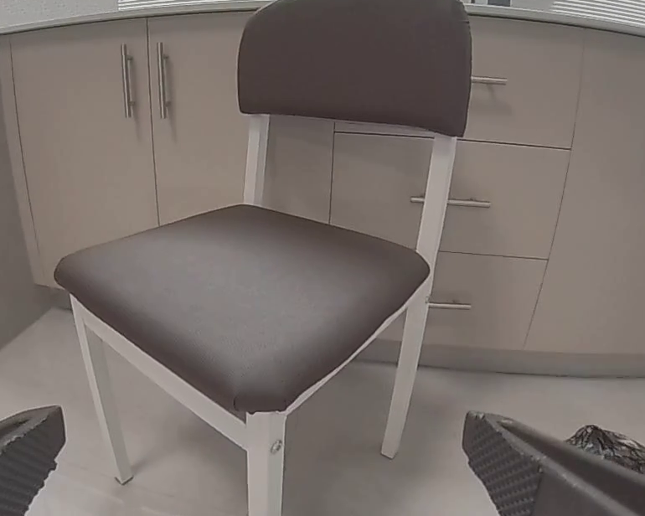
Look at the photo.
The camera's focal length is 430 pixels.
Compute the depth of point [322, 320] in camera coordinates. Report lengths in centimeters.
43.0 centimeters
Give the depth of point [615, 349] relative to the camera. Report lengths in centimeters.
92.1 centimeters
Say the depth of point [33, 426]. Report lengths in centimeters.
7.8 centimeters
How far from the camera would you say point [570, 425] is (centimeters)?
88.0 centimeters
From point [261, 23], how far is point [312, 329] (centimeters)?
51.0 centimeters
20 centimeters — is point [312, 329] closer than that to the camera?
no
